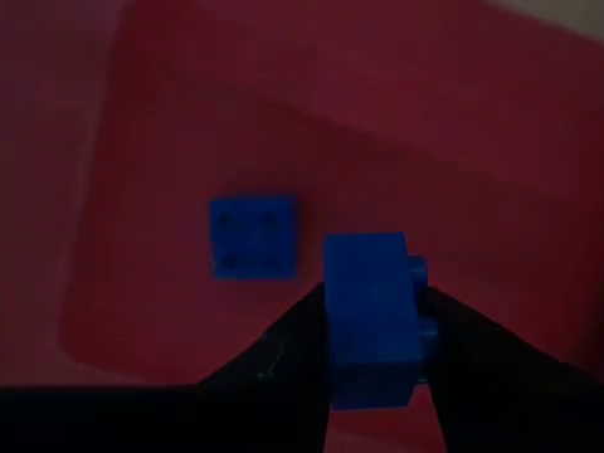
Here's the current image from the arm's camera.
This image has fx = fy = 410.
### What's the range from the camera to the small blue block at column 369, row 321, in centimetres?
That's 8.5 centimetres.

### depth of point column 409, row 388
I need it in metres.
Its depth is about 0.088 metres.

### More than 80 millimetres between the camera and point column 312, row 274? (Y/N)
Y

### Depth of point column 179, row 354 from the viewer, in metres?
Its depth is about 0.198 metres.

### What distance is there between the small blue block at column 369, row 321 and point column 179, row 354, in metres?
Best guess: 0.139 metres.

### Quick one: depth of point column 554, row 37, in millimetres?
Around 159 millimetres.

